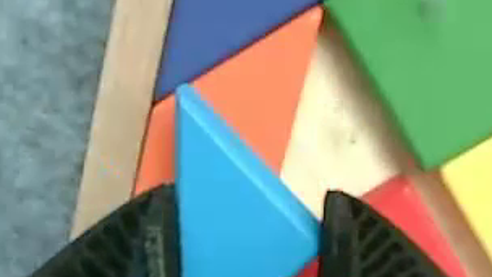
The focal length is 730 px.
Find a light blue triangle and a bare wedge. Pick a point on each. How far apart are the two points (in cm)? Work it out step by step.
Light blue triangle: pixel (227, 229), depth ≈ 11.9 cm
Bare wedge: pixel (345, 128), depth ≈ 13.5 cm
Offset in the image plane ≈ 2.6 cm
Depth offset = 13.5 - 11.9 = 1.6 cm
Straight-line distance = √(offset in the image plane² + depth offset²) = √(2.6² + 1.6²) = 3.1 cm
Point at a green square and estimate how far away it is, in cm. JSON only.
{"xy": [466, 26], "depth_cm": 12.3}
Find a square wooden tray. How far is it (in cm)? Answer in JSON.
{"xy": [128, 59], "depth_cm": 12.9}
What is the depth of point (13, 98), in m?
0.141
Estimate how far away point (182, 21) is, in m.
0.127
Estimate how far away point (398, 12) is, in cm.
12.4
